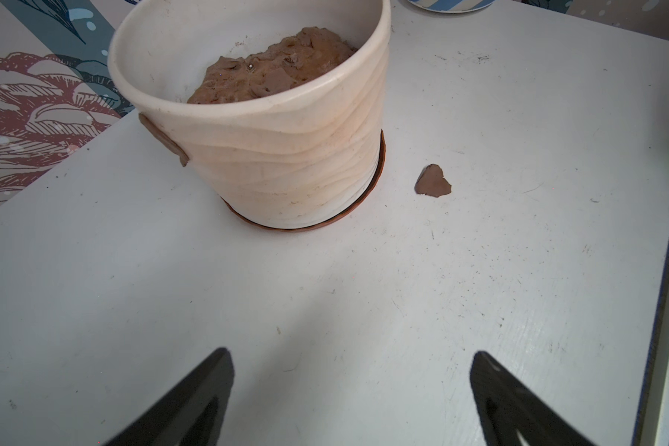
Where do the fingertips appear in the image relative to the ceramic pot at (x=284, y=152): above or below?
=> Below
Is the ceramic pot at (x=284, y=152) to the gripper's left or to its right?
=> left
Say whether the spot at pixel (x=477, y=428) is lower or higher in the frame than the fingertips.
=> Lower
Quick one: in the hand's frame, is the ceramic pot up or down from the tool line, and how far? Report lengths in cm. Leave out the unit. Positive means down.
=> -5.0
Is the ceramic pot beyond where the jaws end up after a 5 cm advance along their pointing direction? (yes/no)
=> Yes
